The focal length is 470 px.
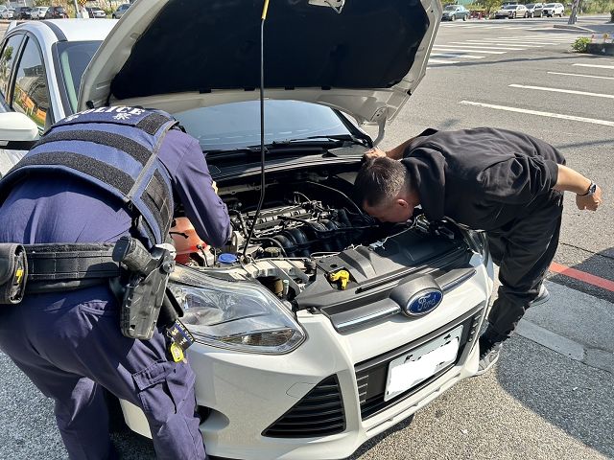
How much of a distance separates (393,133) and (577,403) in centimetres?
501

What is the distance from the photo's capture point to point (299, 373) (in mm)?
1513

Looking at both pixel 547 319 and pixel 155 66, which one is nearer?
pixel 155 66

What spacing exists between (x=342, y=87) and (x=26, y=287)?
2019mm

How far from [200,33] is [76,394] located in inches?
61.4

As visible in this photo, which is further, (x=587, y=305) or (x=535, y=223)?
(x=587, y=305)

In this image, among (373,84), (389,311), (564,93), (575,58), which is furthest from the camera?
(575,58)

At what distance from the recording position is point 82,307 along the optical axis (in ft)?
4.13

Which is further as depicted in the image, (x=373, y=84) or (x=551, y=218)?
(x=373, y=84)

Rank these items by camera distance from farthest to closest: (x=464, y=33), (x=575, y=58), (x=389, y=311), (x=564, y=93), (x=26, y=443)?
(x=464, y=33) > (x=575, y=58) > (x=564, y=93) > (x=26, y=443) > (x=389, y=311)

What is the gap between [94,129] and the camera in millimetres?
1476

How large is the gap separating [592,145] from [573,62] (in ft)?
28.2

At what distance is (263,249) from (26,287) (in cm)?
99

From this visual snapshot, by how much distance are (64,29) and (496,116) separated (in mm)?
6628

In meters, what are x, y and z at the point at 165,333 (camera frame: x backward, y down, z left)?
(-1.42, 0.31, 0.43)

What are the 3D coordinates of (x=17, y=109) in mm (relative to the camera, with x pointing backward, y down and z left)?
(-3148, -805, 1934)

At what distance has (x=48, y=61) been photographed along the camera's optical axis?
8.99ft

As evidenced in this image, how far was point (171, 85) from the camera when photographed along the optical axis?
7.55 feet

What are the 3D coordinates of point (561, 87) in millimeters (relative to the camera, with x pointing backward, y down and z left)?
(-9789, -2962, -5295)

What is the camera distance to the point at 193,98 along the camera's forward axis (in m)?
2.45

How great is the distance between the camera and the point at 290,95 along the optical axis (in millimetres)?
2682

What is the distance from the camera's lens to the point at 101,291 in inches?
50.6

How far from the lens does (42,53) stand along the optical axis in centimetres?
281
